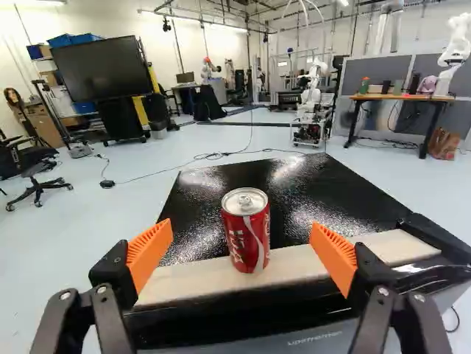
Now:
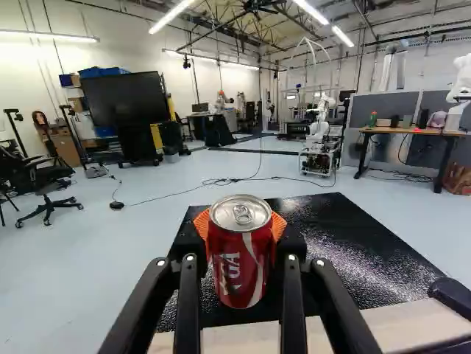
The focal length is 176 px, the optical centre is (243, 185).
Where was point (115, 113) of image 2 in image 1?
[94, 87]
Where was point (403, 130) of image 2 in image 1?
[394, 96]
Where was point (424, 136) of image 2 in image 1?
[413, 101]
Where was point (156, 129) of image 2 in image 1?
[139, 103]
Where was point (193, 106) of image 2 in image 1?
[178, 76]
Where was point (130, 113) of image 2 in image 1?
[109, 85]
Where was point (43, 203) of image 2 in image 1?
[31, 185]
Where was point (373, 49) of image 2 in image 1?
[368, 9]
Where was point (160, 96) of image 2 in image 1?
[140, 66]
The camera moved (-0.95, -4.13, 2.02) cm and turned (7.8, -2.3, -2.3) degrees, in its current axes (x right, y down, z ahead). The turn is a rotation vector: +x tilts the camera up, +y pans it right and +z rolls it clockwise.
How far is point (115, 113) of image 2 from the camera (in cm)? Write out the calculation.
In image 1: (94, 87)
Lens distortion: small
Without the rotation = (94, 87) rotated by (-7.8, 2.3, 2.3) degrees = (118, 114)
Disparity in x = 118 - 115 = 3 px, too small to triangulate
Depth by eye ≈ 331.2 cm
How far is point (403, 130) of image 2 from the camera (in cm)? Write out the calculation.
In image 1: (394, 96)
Lens distortion: small
Without the rotation = (394, 96) rotated by (-7.8, 2.3, 2.3) degrees = (401, 128)
Disparity in x = 401 - 403 = -2 px, too small to triangulate
Depth by eye ≈ 218.1 cm
